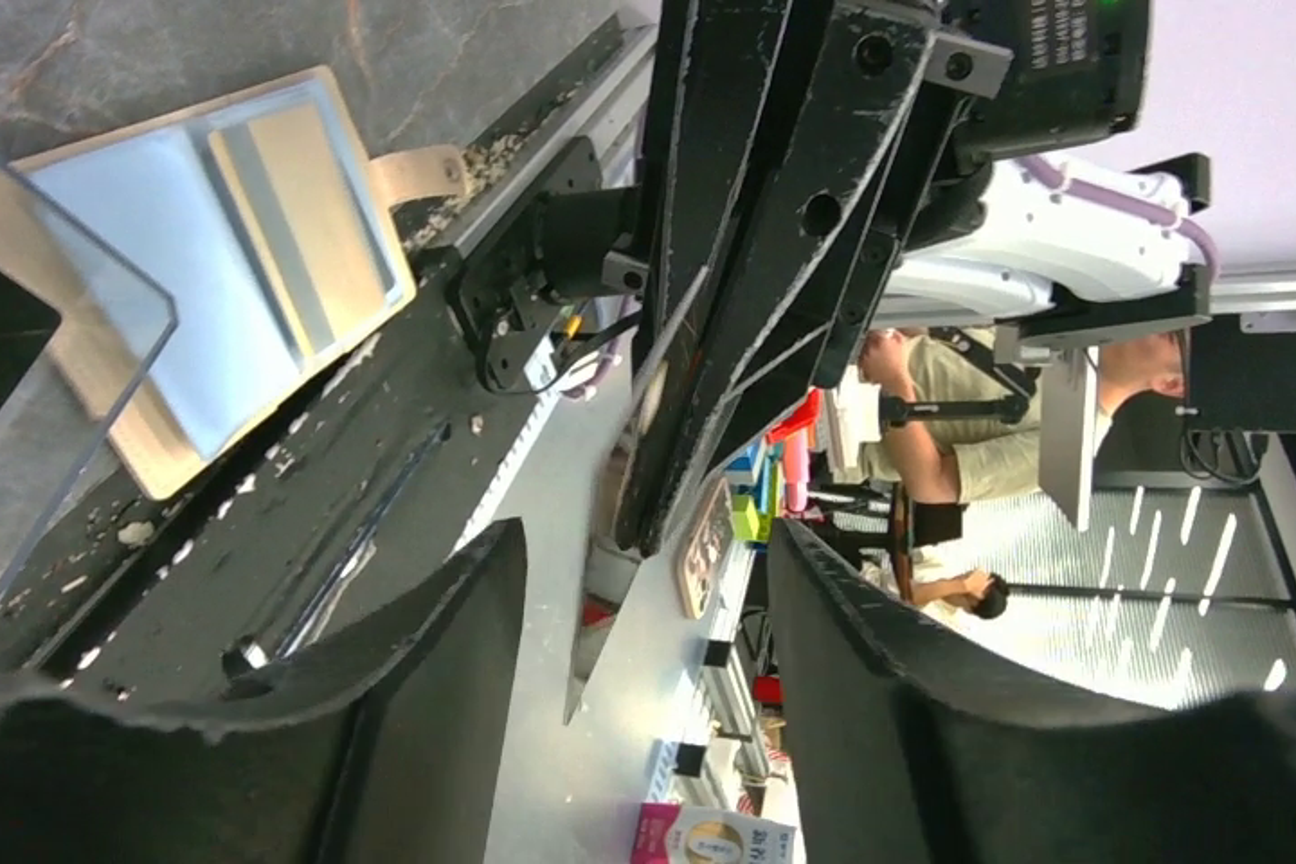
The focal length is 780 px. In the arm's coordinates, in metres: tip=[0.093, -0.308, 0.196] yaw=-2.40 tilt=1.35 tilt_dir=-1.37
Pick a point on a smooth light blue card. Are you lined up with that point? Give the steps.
Smooth light blue card: at (150, 270)
Spot straight below the gripper: (41, 527)
Gap right in the picture ≈ 0.020 m
Gap up in the picture ≈ 0.082 m
Picture right, in the arm's axes = (cos(yaw), sin(yaw)) = (cos(-2.40), sin(-2.40)) = (-0.737, -0.675)
Picture up, in the arm's axes = (-sin(yaw), cos(yaw)) = (0.675, -0.737)
Move = gap right × picture right + gap up × picture up = 0.020 × (-0.737, -0.675) + 0.082 × (0.675, -0.737) = (0.041, -0.074) m
Target = tip + move = (0.093, -0.308) + (0.041, -0.074) = (0.134, -0.382) m
Distance to move = √(0.041² + (-0.074)²) = 0.085 m
Lined up (within 0.02 m)? 0.085 ≥ 0.02, so no
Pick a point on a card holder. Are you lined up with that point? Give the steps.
Card holder: at (150, 459)
Spot straight below the gripper: (41, 527)
Gap right in the picture ≈ 0.027 m
Gap up in the picture ≈ 0.022 m
Picture right, in the arm's axes = (cos(yaw), sin(yaw)) = (cos(-2.40), sin(-2.40)) = (-0.737, -0.675)
Picture up, in the arm's axes = (-sin(yaw), cos(yaw)) = (0.675, -0.737)
Move = gap right × picture right + gap up × picture up = 0.027 × (-0.737, -0.675) + 0.022 × (0.675, -0.737) = (-0.005, -0.034) m
Target = tip + move = (0.093, -0.308) + (-0.005, -0.034) = (0.088, -0.342) m
Distance to move = √((-0.005)² + (-0.034)²) = 0.034 m
Lined up (within 0.02 m)? 0.034 ≥ 0.02, so no
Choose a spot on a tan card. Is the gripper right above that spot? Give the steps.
Tan card: at (312, 198)
Spot straight below the gripper: (41, 527)
Gap right in the picture ≈ 0.079 m
Gap up in the picture ≈ 0.128 m
Picture right, in the arm's axes = (cos(yaw), sin(yaw)) = (cos(-2.40), sin(-2.40)) = (-0.737, -0.675)
Picture up, in the arm's axes = (-sin(yaw), cos(yaw)) = (0.675, -0.737)
Move = gap right × picture right + gap up × picture up = 0.079 × (-0.737, -0.675) + 0.128 × (0.675, -0.737) = (0.028, -0.148) m
Target = tip + move = (0.093, -0.308) + (0.028, -0.148) = (0.121, -0.456) m
Distance to move = √(0.028² + (-0.148)²) = 0.151 m
Lined up (within 0.02 m)? 0.151 ≥ 0.02, so no
